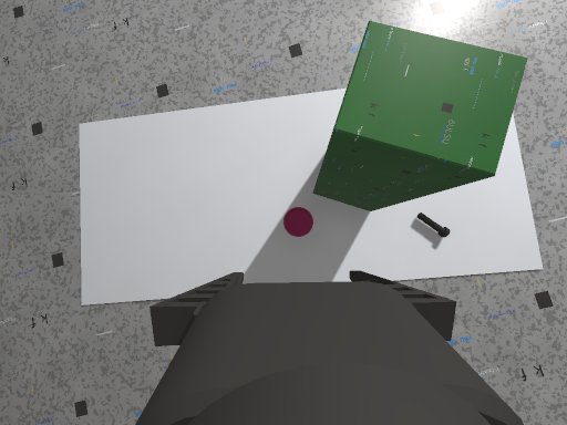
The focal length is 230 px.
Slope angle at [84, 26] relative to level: 0 degrees
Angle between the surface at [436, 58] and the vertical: 90 degrees
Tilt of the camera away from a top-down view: 6 degrees
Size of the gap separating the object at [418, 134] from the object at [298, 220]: 1.0in
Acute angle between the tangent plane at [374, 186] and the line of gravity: 0 degrees
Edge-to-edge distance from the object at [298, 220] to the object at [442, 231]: 5.1in
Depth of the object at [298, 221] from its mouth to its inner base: 0.7in
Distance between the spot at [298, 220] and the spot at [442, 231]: 6.8in
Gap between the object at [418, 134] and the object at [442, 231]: 2.1in
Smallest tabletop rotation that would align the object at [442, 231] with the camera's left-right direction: 37 degrees
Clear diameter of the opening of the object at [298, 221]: 1.3in
